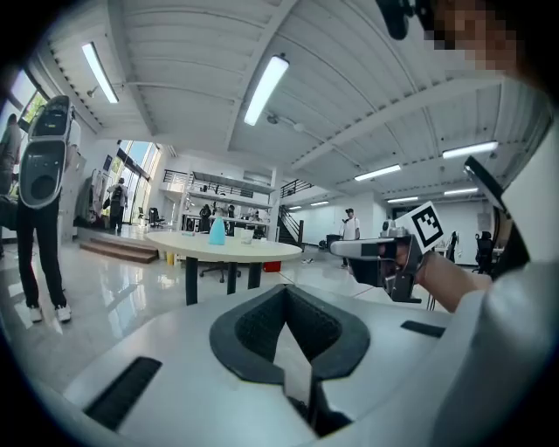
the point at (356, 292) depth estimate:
6 ft
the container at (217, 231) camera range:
2 ft
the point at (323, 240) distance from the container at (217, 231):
19 ft
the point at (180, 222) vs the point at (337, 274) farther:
The point at (337, 274)
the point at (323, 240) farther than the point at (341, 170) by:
7 ft
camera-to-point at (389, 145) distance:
7 ft
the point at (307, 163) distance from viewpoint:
12 ft
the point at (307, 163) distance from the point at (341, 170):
3 ft
